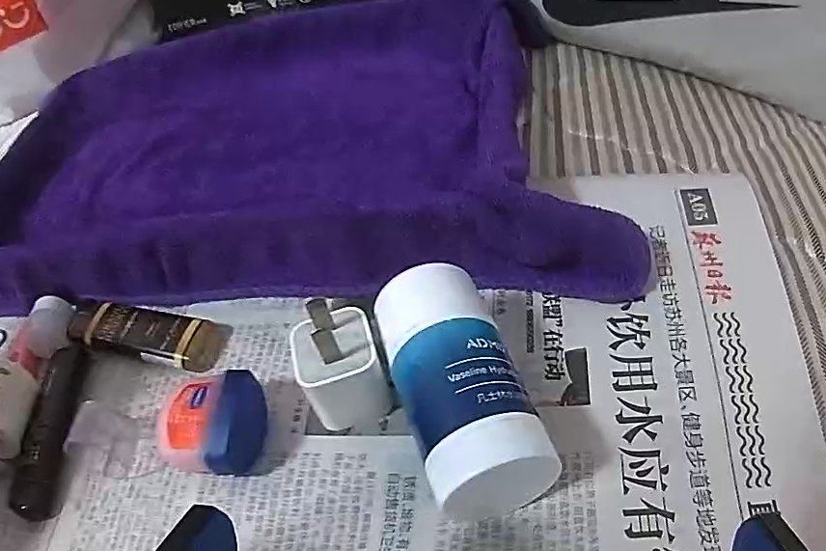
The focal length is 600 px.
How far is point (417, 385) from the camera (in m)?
0.167
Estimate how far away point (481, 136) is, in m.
0.234
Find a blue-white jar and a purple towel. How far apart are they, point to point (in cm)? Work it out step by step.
Blue-white jar: at (490, 460), depth ≈ 14.8 cm
Purple towel: at (345, 147), depth ≈ 28.2 cm
Gap across the image ≈ 14.7 cm
Depth gap = 28.2 − 14.8 = 13.4 cm
Straight-line distance = √(gap across the image² + depth gap²) = √(14.7² + 13.4²) = 19.9 cm
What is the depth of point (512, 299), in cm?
22.0
